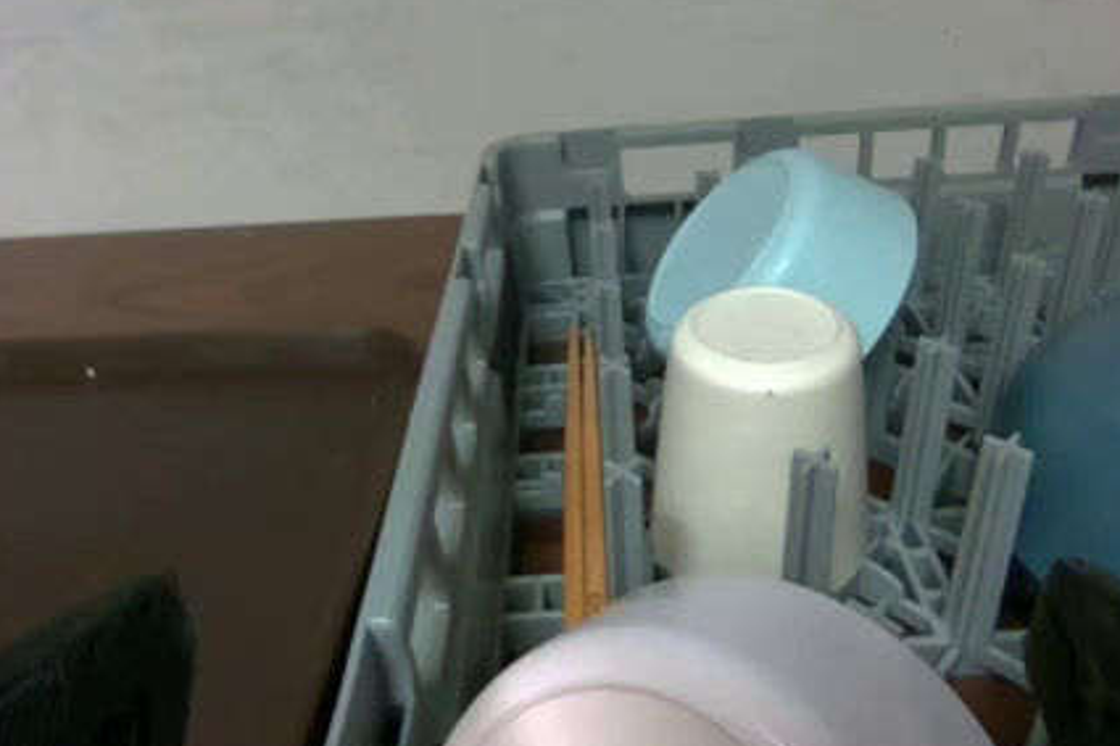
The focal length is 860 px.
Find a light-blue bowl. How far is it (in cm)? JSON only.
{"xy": [799, 228], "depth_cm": 30.4}
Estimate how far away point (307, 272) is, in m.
0.56
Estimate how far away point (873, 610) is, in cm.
28.0
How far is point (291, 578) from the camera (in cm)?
32.4
